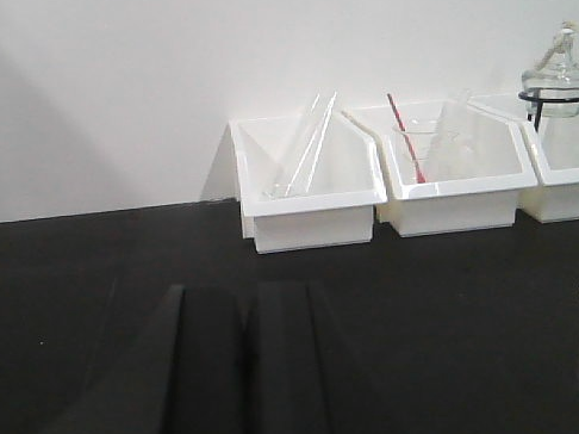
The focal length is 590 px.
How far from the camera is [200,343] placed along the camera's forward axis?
0.095 m

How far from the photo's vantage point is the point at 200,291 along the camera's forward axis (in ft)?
0.365

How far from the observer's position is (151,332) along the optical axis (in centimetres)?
9.8

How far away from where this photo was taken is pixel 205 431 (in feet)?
0.255

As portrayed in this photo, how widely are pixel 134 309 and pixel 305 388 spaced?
0.511 metres

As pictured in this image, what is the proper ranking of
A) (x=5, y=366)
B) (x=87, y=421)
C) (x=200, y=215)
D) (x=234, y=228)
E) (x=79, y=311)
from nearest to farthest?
(x=87, y=421)
(x=5, y=366)
(x=79, y=311)
(x=234, y=228)
(x=200, y=215)

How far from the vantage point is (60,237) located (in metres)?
0.749

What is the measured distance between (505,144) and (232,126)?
339 mm

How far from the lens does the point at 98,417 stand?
2.91 inches

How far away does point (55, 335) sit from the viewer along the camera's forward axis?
0.528m

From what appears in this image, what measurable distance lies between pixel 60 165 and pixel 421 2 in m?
0.546

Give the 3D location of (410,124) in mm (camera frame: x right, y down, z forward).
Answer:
(172, -132, 851)

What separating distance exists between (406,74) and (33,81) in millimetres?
514

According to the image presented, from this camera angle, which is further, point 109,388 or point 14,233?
point 14,233

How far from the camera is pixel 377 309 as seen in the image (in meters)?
0.544

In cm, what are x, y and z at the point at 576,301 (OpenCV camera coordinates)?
(24.6, 7.1, 54.0)

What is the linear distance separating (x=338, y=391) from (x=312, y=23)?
0.762m

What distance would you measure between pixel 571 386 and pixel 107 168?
0.619 m

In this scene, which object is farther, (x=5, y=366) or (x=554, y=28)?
(x=554, y=28)

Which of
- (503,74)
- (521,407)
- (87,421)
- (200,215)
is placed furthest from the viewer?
(503,74)

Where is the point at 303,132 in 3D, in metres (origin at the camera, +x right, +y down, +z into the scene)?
(0.020, -0.118, 0.826)

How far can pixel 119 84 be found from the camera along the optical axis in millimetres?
779
